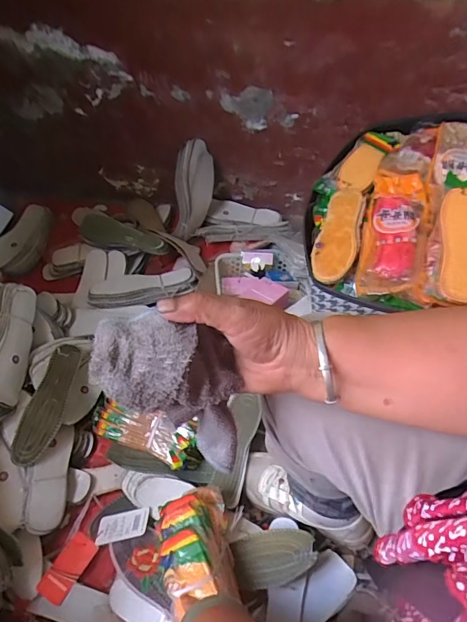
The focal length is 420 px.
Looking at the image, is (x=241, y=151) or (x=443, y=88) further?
(x=241, y=151)

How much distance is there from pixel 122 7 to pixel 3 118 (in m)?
0.432

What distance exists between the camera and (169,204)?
116.5 cm

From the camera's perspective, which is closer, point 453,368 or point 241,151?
point 453,368

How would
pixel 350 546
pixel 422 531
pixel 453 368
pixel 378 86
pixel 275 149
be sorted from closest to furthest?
pixel 422 531, pixel 453 368, pixel 350 546, pixel 378 86, pixel 275 149

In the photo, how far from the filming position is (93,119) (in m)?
1.055

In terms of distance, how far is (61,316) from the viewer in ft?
2.992

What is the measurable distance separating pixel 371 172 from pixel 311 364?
554mm

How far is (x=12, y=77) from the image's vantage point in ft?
3.255

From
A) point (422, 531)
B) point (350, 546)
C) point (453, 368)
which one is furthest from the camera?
point (350, 546)

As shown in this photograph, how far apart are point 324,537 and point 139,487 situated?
0.310 m

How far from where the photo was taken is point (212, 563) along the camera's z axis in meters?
0.548

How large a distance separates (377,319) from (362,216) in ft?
1.322

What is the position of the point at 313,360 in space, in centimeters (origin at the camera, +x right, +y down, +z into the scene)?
(5.7, 3.6, 30.3)

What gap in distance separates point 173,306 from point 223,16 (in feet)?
2.629

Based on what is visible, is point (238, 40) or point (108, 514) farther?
point (238, 40)

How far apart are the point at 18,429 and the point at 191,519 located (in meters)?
0.349

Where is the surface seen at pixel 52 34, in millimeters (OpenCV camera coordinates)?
(-390, -598, 911)

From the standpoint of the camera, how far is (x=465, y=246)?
1.911 ft

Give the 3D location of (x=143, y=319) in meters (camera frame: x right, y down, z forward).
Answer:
(-0.062, 0.006, 0.294)

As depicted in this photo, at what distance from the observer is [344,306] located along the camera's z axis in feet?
2.015

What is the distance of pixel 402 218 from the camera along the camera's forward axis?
63.8cm

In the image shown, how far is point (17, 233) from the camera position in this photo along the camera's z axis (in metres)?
1.108
